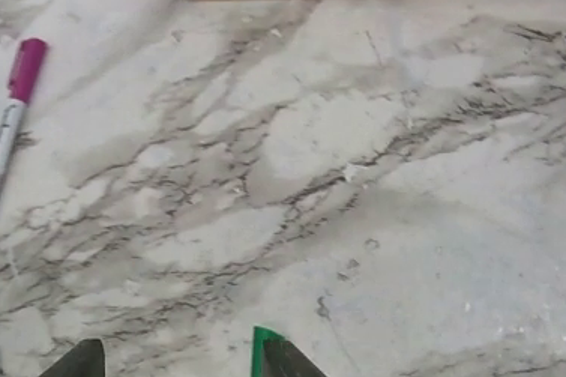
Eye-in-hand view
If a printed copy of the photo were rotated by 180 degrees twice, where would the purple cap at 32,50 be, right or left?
Left.
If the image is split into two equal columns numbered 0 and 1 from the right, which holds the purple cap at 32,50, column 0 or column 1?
Column 1.
